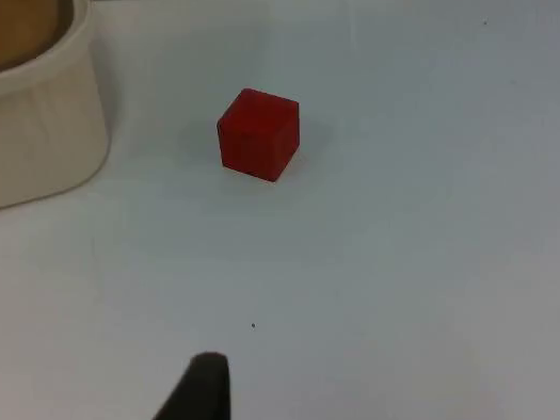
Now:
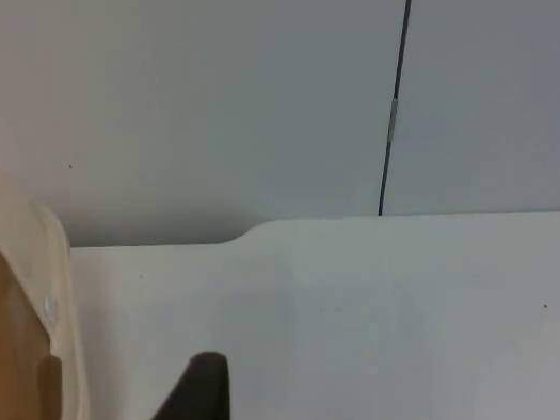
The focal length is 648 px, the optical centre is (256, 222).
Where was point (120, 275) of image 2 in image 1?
[118, 19]
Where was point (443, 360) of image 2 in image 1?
[395, 60]
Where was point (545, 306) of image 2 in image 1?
[486, 23]
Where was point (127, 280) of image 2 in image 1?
[125, 23]
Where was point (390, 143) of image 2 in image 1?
out of view
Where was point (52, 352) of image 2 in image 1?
out of view
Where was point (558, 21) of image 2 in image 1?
out of view
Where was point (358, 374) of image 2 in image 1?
[323, 72]
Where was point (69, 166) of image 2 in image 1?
out of view
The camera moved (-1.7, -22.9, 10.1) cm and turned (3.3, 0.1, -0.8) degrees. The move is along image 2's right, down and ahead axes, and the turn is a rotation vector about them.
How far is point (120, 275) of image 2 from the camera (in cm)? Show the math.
Same point in image 1: (118, 19)
Lens distortion: small
With the camera's turn undone = (118, 19) rotated by (-3.3, -0.1, 0.8) degrees = (122, 57)
Disparity in y = 57 − 275 = -218 px
Pixels from centre = 57 − 222 = -165 px
Depth = (focal length × move down − pixels from centre × move ahead) / disparity = (648 × (-22.9) − (-165) × 10.1) / (-218) = (-14839.2 − (-1666.5)) / (-218) = -13172.7 / (-218) = 60.4 cm
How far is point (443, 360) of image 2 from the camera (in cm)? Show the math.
Same point in image 1: (395, 60)
Lens distortion: small
With the camera's turn undone = (395, 60) rotated by (-3.3, -0.1, 0.8) degrees = (394, 101)
Disparity in y = 101 − 360 = -259 px
Pixels from centre = 101 − 222 = -121 px
Depth = (focal length × move down − pixels from centre × move ahead) / disparity = (648 × (-22.9) − (-121) × 10.1) / (-259) = (-14839.2 − (-1222.1)) / (-259) = -13617.1 / (-259) = 52.6 cm
